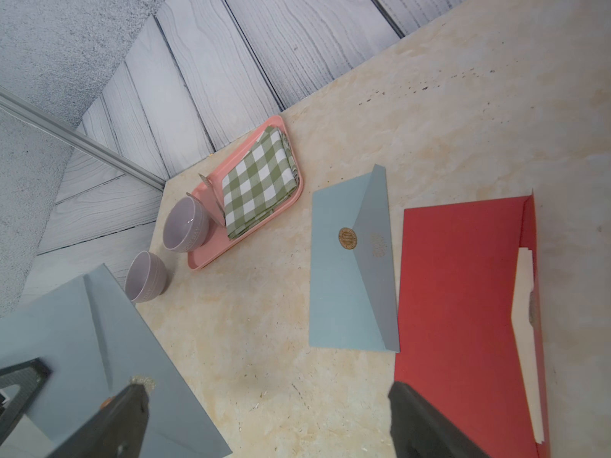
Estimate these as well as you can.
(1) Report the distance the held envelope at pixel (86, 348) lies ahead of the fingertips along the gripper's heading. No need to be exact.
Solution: 8 centimeters
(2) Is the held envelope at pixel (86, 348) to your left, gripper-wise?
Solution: yep
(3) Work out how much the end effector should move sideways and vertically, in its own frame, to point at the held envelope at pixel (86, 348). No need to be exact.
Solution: left: 14 centimeters, then down: 7 centimeters
